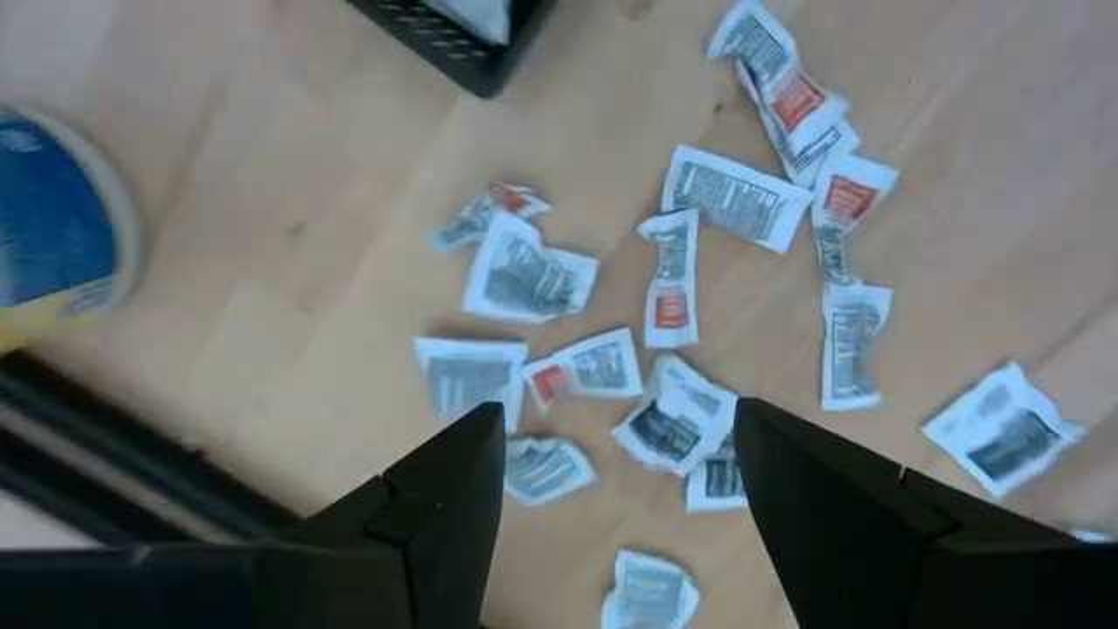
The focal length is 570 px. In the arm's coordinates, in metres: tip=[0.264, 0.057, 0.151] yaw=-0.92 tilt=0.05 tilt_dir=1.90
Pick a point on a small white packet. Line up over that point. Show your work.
Small white packet: at (1003, 430)
Going straight down, the gripper lands at: (603, 250)
Offset right in the picture ≈ 0.192 m
Offset up in the picture ≈ -0.085 m
Picture right, in the arm's axes = (cos(yaw), sin(yaw)) = (cos(-0.92), sin(-0.92)) = (0.606, -0.796)
Picture up, in the arm's axes = (-sin(yaw), cos(yaw)) = (0.796, 0.606)
Move = offset right × picture right + offset up × picture up = 0.192 × (0.606, -0.796) + (-0.085) × (0.796, 0.606) = (0.049, -0.204) m
Goal = tip + move = (0.264, 0.057) + (0.049, -0.204) = (0.313, -0.147) m
Length of the move = √(0.049² + (-0.204)²) = 0.210 m
Lined up already (within 0.02 m)? 0.210 ≥ 0.02, so no
